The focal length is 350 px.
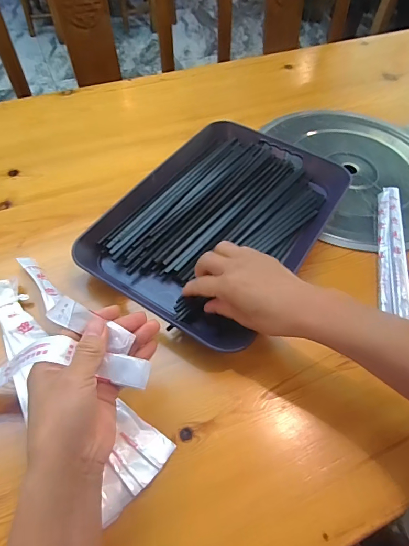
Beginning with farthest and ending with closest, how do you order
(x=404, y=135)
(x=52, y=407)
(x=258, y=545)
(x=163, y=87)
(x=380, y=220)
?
1. (x=163, y=87)
2. (x=404, y=135)
3. (x=380, y=220)
4. (x=258, y=545)
5. (x=52, y=407)

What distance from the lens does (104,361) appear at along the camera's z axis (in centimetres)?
28.9

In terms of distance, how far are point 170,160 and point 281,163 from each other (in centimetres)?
17.2

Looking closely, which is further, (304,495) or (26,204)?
(26,204)

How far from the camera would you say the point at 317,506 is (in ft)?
0.985

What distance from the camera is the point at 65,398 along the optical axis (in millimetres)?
240

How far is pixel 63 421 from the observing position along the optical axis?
234 mm

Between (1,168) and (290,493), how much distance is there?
57.2 centimetres

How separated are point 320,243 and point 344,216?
0.071 m

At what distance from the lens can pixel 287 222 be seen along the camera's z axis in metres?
0.478

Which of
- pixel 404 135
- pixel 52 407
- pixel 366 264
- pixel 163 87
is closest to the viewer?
pixel 52 407

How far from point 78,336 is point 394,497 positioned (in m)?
0.310

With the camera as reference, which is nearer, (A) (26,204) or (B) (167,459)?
(B) (167,459)

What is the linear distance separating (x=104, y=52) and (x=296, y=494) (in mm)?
925

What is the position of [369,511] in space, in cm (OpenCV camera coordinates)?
(14.3, 20.6, 29.7)

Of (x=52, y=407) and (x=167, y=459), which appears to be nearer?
(x=52, y=407)

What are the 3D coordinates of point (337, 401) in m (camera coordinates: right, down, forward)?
(0.136, 0.131, 0.352)

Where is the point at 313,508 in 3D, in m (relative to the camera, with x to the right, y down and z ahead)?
(0.095, 0.205, 0.299)

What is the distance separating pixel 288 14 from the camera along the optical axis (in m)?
0.914

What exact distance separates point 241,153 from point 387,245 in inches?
9.97

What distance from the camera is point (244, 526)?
0.298m

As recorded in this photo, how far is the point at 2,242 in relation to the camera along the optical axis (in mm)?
456

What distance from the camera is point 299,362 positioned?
1.216ft
